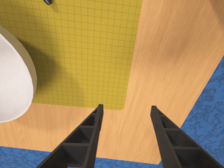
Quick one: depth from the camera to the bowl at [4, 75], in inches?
Roughly 10.4 inches.
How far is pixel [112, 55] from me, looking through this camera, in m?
Approximately 0.238 meters.
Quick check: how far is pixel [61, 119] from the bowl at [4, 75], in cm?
I get 14.8 centimeters.
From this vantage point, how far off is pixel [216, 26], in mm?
Somewhere near 206 millimeters.
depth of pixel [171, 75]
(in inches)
About 10.0 inches from the camera.
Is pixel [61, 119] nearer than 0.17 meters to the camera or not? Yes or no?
No.
